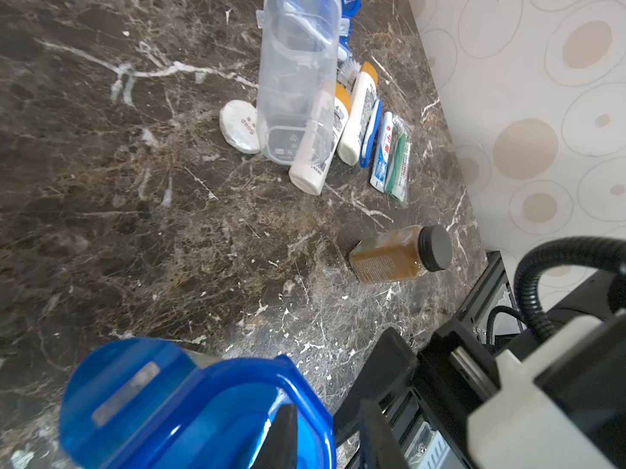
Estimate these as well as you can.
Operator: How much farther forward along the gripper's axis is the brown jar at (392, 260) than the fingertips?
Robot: About 20.3 centimetres.
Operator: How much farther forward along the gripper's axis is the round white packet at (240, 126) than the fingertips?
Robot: About 22.2 centimetres.
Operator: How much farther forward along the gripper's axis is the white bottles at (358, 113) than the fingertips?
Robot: About 31.6 centimetres.
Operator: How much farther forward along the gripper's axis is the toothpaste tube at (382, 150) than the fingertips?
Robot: About 35.1 centimetres.
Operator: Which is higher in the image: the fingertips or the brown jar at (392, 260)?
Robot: The brown jar at (392, 260).
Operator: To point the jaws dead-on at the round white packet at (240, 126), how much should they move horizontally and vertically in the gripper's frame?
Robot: Left by 7.9 centimetres, up by 6.9 centimetres.
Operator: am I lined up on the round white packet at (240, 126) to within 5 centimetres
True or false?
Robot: False.
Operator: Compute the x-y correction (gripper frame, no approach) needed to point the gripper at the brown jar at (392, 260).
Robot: Right by 6.8 centimetres, down by 4.9 centimetres.
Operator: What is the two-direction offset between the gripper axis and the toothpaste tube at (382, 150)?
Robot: Right by 7.6 centimetres, up by 3.2 centimetres.
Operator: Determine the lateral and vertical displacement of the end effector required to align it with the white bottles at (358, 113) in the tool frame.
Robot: Right by 3.8 centimetres, up by 7.6 centimetres.
